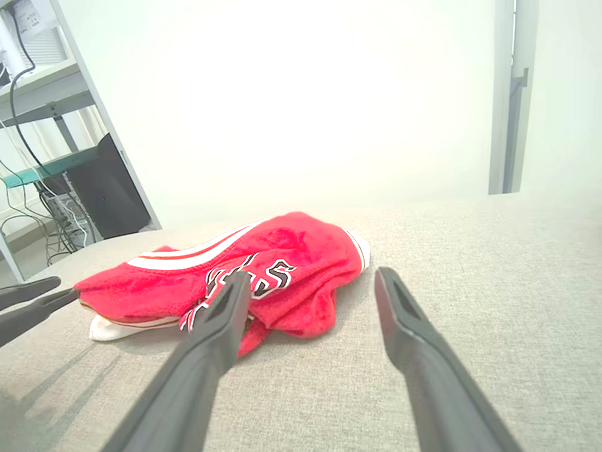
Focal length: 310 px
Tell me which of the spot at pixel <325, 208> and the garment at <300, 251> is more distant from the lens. The spot at pixel <325, 208>.
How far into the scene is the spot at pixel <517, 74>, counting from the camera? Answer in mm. 606 millimetres.
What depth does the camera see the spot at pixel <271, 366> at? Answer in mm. 236 millimetres.
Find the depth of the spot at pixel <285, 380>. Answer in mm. 222 millimetres.
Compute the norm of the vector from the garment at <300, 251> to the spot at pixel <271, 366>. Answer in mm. 97 millimetres.
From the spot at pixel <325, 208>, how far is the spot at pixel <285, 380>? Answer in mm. 633 millimetres.
